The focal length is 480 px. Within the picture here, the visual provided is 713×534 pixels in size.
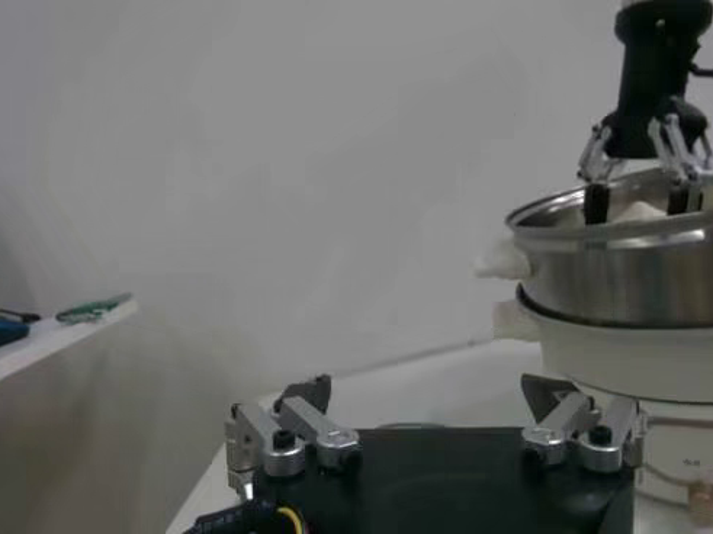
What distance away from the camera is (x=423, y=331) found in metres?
0.755

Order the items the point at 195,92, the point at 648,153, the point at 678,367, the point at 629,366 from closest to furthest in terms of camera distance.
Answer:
the point at 678,367 → the point at 629,366 → the point at 648,153 → the point at 195,92

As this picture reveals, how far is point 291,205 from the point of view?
74.1cm

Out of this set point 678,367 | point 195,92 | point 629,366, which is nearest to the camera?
point 678,367

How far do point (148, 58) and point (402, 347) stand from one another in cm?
57.5

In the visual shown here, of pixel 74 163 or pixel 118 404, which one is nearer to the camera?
pixel 74 163

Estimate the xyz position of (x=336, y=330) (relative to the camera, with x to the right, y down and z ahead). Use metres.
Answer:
(-0.031, 0.101, 0.773)

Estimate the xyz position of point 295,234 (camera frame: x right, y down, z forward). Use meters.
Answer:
(-0.092, -0.050, 0.750)

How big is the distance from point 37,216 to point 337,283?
1.593 feet

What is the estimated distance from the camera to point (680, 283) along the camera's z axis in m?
0.278

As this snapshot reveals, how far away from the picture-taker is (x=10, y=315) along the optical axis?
2.440 feet

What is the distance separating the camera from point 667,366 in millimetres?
298

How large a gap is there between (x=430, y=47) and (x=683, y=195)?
0.451m

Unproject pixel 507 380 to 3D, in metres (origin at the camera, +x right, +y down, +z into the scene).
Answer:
(0.196, 0.148, 0.601)

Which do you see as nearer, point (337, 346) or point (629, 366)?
point (629, 366)

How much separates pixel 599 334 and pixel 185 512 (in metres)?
0.461

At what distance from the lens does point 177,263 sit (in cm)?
78.4

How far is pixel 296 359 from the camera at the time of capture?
31.14 inches

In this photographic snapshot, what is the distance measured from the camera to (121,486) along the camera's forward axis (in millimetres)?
881

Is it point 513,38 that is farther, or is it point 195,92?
point 195,92

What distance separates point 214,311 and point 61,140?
344 mm

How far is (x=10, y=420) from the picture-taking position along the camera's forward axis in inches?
34.60

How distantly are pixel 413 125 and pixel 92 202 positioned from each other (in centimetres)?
51.1
